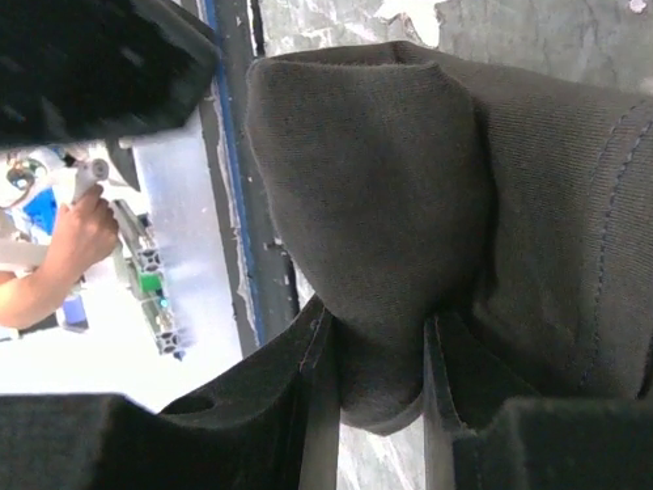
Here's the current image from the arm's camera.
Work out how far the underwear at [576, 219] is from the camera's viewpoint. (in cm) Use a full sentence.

From the look of it, the underwear at [576, 219] is 9.5cm from the camera.

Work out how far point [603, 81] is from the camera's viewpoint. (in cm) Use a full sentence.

From the look of it, point [603, 81] is 10.1cm from the camera.

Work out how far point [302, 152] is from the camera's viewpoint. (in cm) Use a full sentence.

From the look of it, point [302, 152] is 11.1cm from the camera.

